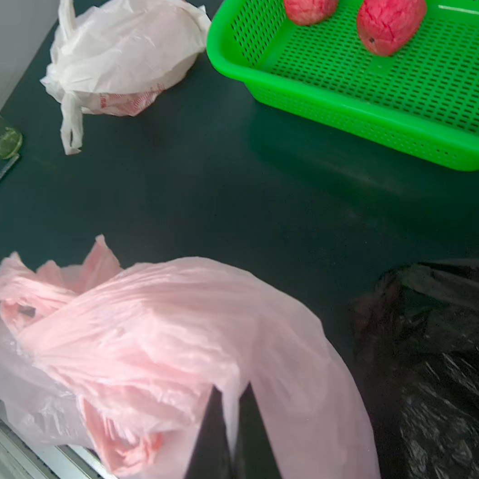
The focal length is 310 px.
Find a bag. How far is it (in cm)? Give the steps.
Location: (124, 51)
Edge pixels: (45, 75), (191, 66)
Size in the image = √((191 - 45)² + (75 - 66)²) = 146 px
True size ≈ 20.6 cm
Depth = focal length × true size / size in the image = 310 × 20.6 / 146 = 43.7 cm
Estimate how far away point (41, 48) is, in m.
0.691
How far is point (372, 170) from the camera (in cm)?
36.6
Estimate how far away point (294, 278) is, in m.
0.351
